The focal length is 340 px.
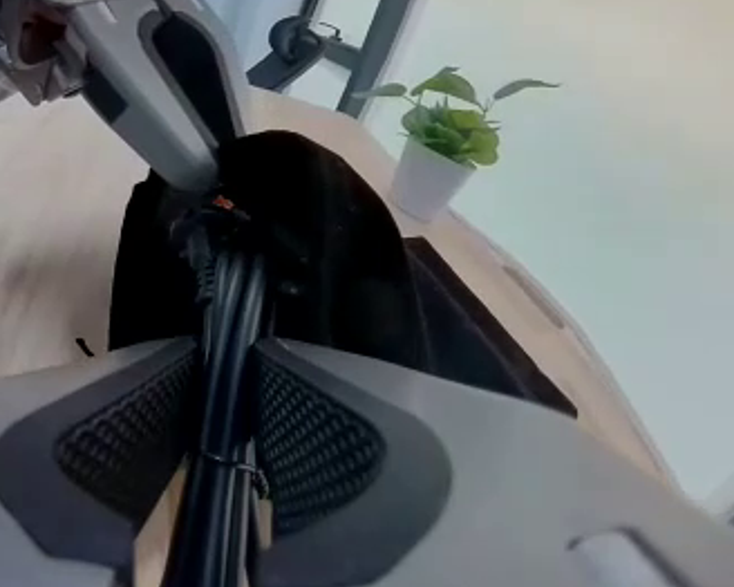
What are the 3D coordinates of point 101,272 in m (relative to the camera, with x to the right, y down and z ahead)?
(-0.162, -0.003, 0.172)

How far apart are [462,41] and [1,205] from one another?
123.9 cm

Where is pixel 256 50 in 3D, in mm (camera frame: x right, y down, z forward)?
(-613, -1523, 1698)

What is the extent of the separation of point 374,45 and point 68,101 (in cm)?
122.4

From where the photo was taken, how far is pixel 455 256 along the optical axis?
0.472 m

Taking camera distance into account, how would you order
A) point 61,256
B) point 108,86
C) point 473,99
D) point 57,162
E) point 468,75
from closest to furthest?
point 108,86
point 61,256
point 57,162
point 473,99
point 468,75

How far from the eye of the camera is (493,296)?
43.8cm

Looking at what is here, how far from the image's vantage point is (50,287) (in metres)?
0.143

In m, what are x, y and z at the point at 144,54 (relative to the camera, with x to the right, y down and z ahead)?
(-0.085, -0.094, 0.092)

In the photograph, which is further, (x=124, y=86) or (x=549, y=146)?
(x=549, y=146)

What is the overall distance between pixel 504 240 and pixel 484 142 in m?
0.528

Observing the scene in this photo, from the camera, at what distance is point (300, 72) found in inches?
34.92

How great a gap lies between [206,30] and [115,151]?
0.219 meters

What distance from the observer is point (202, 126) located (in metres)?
0.122

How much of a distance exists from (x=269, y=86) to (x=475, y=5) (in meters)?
0.732

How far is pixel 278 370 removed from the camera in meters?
0.100

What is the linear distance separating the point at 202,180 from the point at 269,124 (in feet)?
1.571

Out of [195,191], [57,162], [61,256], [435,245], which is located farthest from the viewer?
[435,245]

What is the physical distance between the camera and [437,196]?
47.7 cm

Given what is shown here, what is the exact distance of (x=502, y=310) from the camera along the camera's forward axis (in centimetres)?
42.2

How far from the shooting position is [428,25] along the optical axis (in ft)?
3.370

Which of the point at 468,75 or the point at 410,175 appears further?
the point at 468,75

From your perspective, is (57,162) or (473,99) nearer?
(57,162)
